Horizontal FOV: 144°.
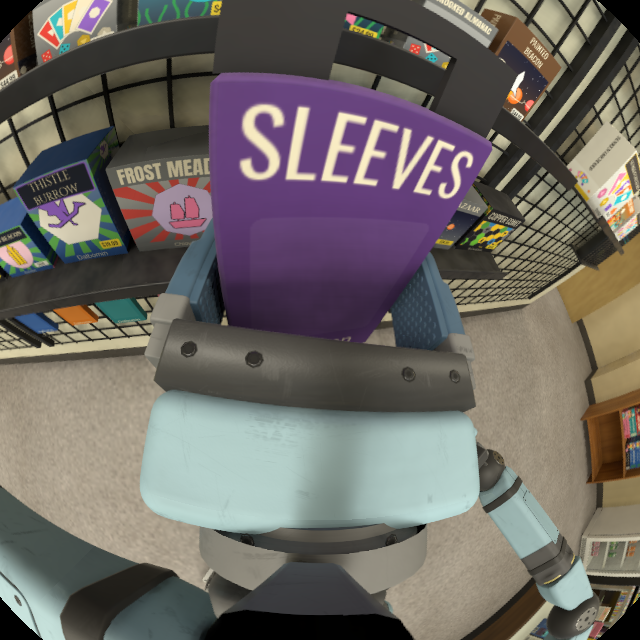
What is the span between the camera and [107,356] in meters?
0.859

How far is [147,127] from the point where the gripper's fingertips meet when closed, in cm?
33.4

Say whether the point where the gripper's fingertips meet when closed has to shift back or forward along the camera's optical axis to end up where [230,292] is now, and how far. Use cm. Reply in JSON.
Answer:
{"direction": "back", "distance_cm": 3.8}

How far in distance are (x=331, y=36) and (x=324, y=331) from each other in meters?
0.128

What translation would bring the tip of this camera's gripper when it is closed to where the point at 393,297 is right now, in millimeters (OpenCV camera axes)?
(37, 21, 0)

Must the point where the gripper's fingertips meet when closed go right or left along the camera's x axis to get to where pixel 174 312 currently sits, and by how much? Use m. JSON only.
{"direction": "left", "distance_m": 0.046}

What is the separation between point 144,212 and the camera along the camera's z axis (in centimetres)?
20.7

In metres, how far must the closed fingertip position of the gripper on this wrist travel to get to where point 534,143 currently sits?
0.232

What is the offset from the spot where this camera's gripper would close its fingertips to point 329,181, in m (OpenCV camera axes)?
(0.002, -0.005, -0.065)

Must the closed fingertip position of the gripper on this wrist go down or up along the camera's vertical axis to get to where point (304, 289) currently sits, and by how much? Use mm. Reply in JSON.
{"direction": "down", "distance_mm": 20}

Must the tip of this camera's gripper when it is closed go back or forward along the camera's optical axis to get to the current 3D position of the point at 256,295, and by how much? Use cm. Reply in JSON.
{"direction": "back", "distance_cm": 3.2}

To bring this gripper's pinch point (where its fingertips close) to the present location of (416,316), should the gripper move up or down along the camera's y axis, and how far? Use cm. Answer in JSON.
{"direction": "down", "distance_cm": 3.1}

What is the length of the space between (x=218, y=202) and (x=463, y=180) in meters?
0.079

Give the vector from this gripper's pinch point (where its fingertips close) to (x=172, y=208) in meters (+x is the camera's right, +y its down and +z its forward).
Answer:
(-0.153, -0.082, 0.088)

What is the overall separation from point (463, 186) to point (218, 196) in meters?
0.080

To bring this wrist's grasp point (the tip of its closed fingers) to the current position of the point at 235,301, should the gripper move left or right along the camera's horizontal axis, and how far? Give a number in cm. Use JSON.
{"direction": "left", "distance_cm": 3.4}

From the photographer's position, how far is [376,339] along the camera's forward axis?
1.253 metres

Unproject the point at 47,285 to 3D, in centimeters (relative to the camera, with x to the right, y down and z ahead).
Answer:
(-36.7, -4.7, 20.0)

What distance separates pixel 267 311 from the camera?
107 mm

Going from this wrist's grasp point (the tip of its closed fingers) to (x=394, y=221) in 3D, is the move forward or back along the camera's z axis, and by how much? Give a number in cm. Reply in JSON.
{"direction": "back", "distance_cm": 4.6}
